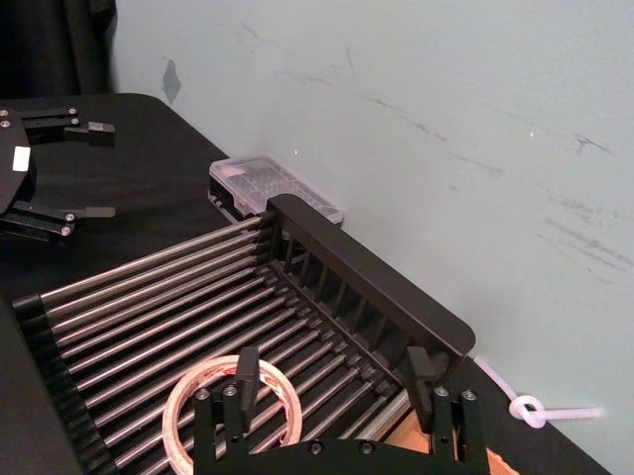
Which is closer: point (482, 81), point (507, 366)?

point (482, 81)

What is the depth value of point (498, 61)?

27.6 cm

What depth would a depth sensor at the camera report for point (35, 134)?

28.8 cm

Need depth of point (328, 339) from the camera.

34.7 cm

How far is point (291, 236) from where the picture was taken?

35.8 cm

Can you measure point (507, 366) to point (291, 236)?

22.7 cm

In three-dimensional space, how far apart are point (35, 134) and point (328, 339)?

28.3 cm

